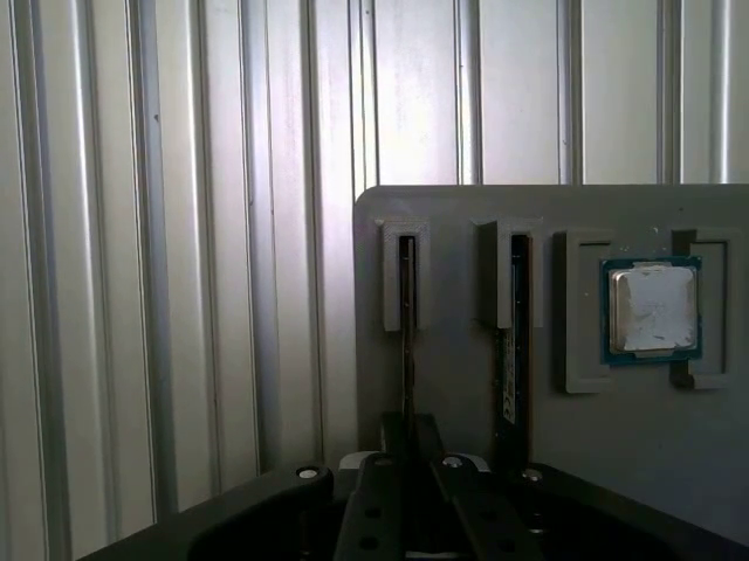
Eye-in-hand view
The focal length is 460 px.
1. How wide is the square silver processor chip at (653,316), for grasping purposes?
3.1 cm
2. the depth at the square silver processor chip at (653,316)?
15.9 cm
